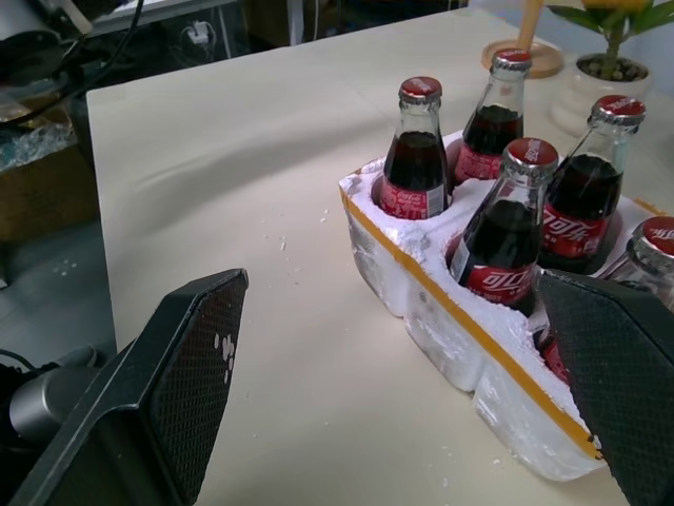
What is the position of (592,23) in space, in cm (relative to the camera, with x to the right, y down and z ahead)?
(31.4, -27.7, 49.4)

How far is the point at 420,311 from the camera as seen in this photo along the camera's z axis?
0.987ft

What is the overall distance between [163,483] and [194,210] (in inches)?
17.59

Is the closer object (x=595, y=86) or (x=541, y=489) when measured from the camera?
(x=541, y=489)

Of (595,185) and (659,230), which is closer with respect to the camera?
(659,230)

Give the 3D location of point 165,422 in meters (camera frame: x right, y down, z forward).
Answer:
(-0.024, 0.025, 0.060)

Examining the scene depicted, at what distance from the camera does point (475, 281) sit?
26.3 cm

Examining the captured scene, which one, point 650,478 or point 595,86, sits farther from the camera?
point 595,86

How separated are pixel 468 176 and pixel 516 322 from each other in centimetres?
15.2

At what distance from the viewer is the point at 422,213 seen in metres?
0.31

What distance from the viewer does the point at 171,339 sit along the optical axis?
0.214ft

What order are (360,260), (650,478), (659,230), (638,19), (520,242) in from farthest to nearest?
(638,19) > (360,260) > (520,242) > (659,230) > (650,478)

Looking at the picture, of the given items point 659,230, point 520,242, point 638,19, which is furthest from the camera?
point 638,19

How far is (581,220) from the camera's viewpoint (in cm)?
26.6

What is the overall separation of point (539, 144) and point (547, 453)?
175 millimetres

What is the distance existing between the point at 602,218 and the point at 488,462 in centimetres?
18.0

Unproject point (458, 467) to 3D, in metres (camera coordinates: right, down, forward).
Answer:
(0.087, 0.146, 0.282)

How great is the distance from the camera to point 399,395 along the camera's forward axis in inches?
12.48

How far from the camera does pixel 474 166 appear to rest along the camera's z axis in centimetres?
34.4

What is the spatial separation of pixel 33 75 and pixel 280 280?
261mm

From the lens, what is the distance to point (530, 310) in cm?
28.1

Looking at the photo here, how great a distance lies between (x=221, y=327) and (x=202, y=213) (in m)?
0.42

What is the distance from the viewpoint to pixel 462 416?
0.30 m
